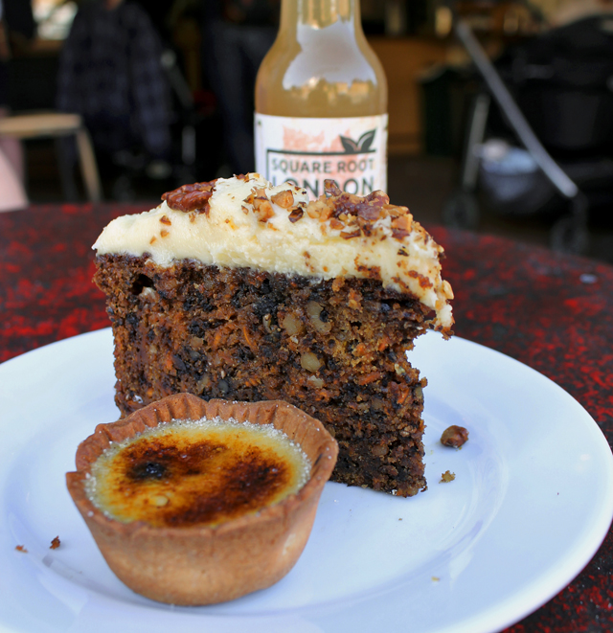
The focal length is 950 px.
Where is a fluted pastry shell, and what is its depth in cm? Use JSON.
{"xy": [206, 545], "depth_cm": 25.8}
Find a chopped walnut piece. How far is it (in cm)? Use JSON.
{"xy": [191, 197], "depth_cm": 32.6}
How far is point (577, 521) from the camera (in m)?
0.268
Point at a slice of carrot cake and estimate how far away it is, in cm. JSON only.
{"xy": [281, 311], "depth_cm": 32.6}
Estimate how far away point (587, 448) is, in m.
0.295
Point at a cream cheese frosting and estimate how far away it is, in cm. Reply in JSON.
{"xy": [291, 237], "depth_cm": 31.3}
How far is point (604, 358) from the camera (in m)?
0.381
